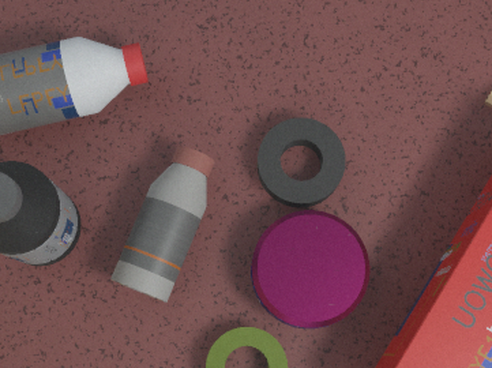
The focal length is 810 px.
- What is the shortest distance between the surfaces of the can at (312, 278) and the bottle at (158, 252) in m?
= 0.04
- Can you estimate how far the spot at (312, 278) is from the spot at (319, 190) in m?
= 0.07
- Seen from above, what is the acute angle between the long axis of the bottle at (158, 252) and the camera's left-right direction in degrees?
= 68
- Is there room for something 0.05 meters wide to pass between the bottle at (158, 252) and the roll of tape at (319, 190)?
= No.
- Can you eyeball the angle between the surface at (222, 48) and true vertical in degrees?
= 90
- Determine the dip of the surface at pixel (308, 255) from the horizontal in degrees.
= 0
